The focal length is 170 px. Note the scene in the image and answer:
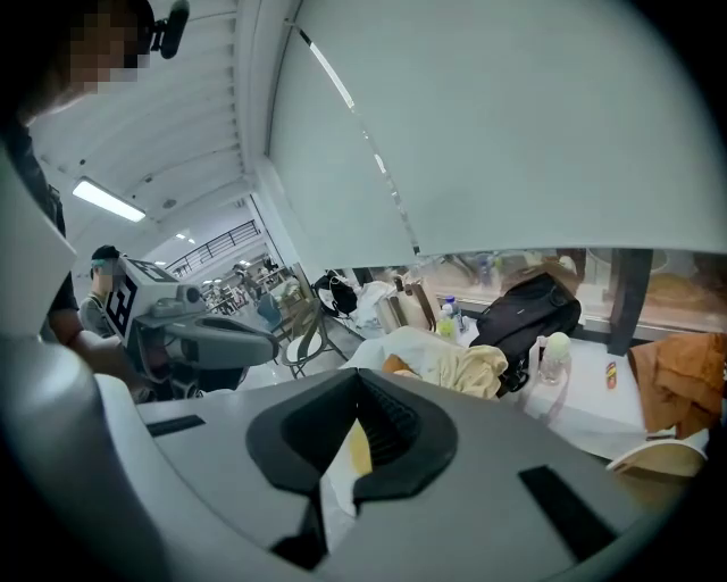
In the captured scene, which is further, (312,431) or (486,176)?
(486,176)

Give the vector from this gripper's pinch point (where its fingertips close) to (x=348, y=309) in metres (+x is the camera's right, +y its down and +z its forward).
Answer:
(-0.099, 0.178, 1.484)

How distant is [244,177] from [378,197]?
3163mm

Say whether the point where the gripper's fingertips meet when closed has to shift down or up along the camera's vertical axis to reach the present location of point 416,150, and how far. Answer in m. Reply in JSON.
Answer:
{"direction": "up", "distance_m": 0.561}

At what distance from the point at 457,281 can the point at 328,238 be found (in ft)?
3.927

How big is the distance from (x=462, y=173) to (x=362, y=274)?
1217 mm

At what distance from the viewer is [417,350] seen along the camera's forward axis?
645 mm

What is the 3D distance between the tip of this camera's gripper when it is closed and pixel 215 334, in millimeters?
113

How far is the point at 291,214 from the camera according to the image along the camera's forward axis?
2.133 meters

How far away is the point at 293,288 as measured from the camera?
90.99 inches

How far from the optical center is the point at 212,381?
0.382ft

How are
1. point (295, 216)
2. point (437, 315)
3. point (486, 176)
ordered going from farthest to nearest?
point (295, 216) > point (437, 315) > point (486, 176)

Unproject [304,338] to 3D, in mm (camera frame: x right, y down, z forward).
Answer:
(-368, 359, 1105)

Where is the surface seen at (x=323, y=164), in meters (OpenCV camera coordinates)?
(-0.257, -0.858, 1.061)

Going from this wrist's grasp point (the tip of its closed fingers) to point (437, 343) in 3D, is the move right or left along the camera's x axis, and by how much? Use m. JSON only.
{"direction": "right", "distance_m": 0.297}

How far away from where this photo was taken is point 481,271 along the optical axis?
0.929 meters

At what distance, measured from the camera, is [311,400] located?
0.065 m

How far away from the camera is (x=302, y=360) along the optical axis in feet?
3.702

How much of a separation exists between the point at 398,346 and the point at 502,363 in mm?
416

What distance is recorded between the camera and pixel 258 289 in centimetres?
340.9

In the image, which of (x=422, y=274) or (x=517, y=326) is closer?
(x=517, y=326)

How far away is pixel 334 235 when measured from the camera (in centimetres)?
150.4

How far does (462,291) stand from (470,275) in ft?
0.445

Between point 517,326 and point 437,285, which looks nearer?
point 517,326

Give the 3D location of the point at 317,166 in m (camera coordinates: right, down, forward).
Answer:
(-0.316, -0.895, 1.128)

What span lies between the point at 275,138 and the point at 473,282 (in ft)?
7.964

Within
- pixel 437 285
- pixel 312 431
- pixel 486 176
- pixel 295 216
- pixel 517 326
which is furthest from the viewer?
pixel 295 216
